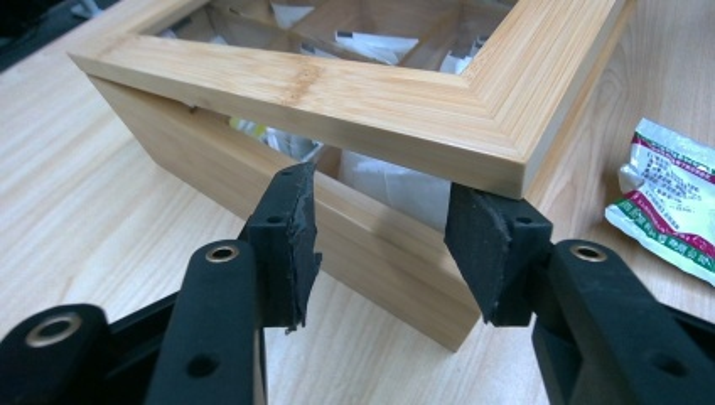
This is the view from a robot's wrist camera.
Give the range difference of point (469,355) relative to point (526,100). No need to be exact.
Approximately 8 centimeters.

How far does point (83,292) lie from the point of view of this shot? No need to be exact.
I'd say 20 centimeters.

Point (331,291) — depth? No need to be exact.
Point (331,291) sits about 19 centimeters away.

Judging from the image, how far is point (21,145) from point (83,292)? No need to be exact.
It comes to 16 centimeters.

